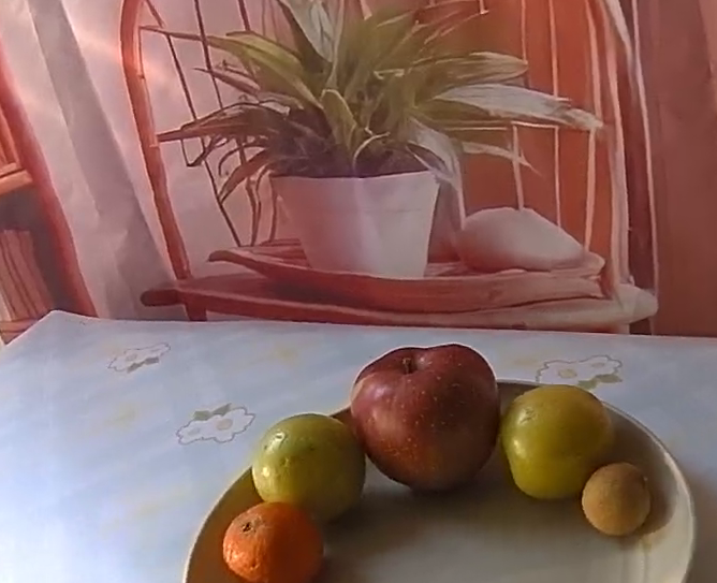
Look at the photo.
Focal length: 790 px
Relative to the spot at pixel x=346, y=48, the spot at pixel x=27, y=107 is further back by 15.1 cm.
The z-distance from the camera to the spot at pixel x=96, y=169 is 71.2 cm.
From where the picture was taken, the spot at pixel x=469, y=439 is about 31.1 cm away.
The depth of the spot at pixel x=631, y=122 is 49.2 cm.
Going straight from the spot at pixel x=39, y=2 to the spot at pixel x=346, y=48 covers 30.1 cm.
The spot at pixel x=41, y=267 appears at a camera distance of 79.5 cm.
